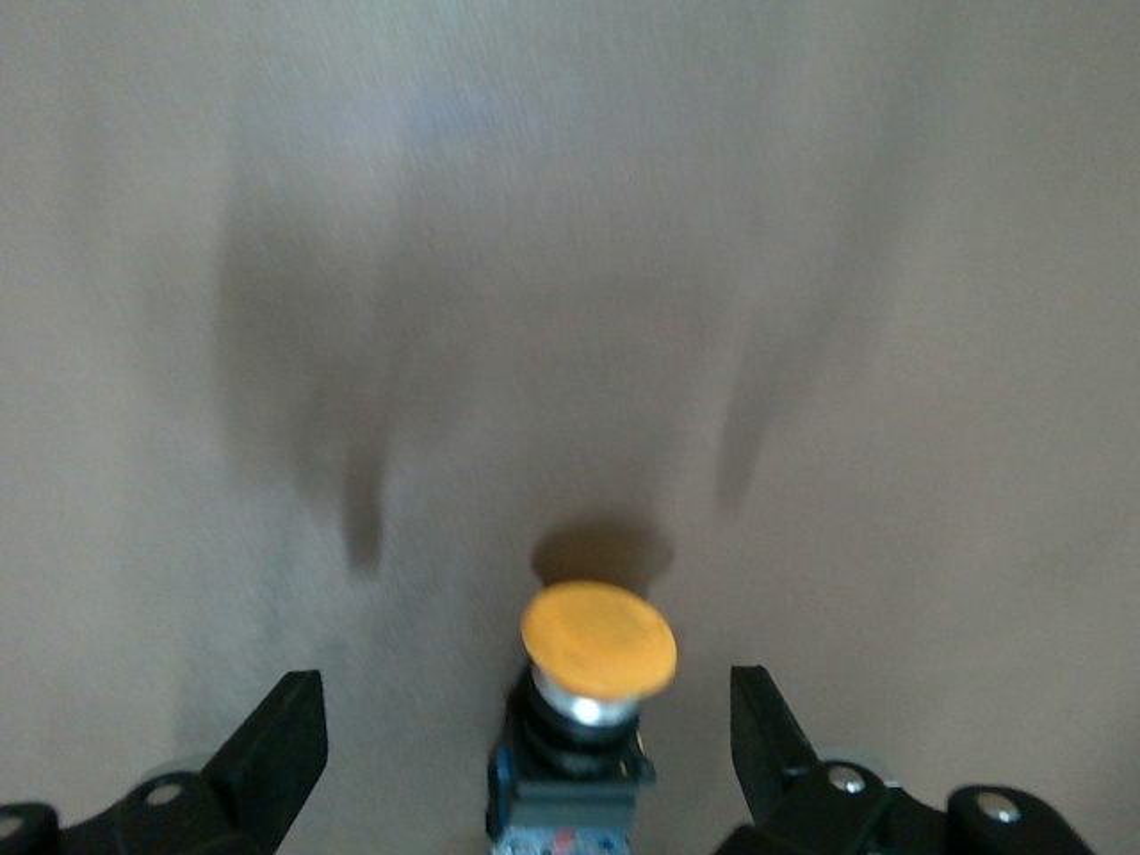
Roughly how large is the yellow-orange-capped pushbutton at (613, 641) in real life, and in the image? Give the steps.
Physical size ≈ 3.7 cm
Edge pixels: (524, 641), (674, 641)
Size in the image = 674 − 524 = 150 px
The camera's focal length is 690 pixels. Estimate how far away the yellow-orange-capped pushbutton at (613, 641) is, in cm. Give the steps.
Distance = focal length × physical size / size in the image = 690 × 3.7 / 150 = 17.0 cm
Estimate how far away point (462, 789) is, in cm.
20.4
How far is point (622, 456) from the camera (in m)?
0.18
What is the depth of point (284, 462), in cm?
16.3
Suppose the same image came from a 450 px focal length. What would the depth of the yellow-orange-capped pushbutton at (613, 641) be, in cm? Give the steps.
Distance = focal length × physical size / size in the image = 450 × 3.7 / 150 = 11.1 cm
